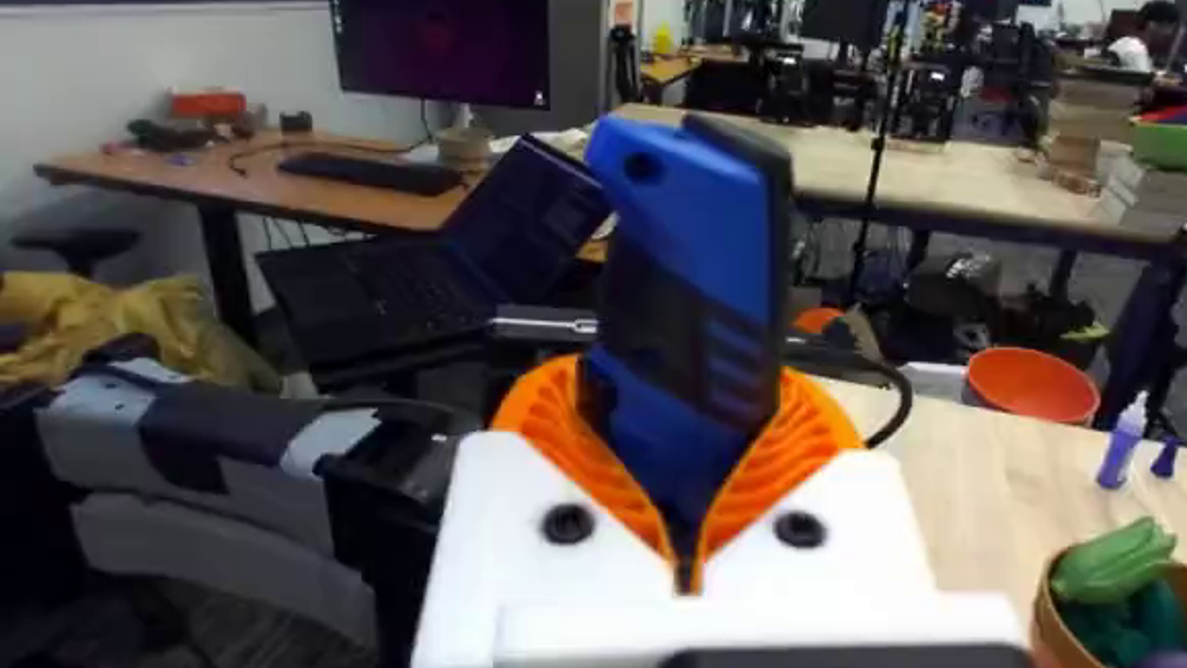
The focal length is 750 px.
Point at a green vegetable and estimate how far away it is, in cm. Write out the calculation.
Position in the image: (1120, 560)
Edge pixels: (1055, 592), (1176, 541)
Apparent size = sqrt((1176 - 1055)^2 + (592 - 541)^2) = 131 px
True size: about 8.5 cm
Depth = focal length * true size / apparent size = 750 * 8.5 / 131 = 48.7 cm
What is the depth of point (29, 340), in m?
1.30
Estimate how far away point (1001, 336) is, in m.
2.30
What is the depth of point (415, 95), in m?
1.87
